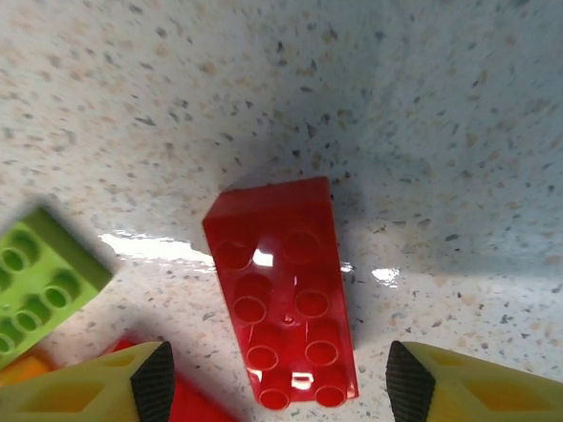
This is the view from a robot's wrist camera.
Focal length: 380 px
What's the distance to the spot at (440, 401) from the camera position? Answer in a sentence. Relative to the camera, the spot at (440, 401) sits at a depth of 6.5 cm.
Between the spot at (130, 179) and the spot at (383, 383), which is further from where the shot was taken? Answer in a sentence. Comparing the spot at (383, 383) with the spot at (130, 179), the object at greater depth is the spot at (383, 383).
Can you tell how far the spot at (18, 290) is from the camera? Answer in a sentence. The distance between the lens and the spot at (18, 290) is 11.5 cm.
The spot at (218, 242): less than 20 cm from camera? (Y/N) Y
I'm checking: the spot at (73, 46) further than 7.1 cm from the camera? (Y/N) Y
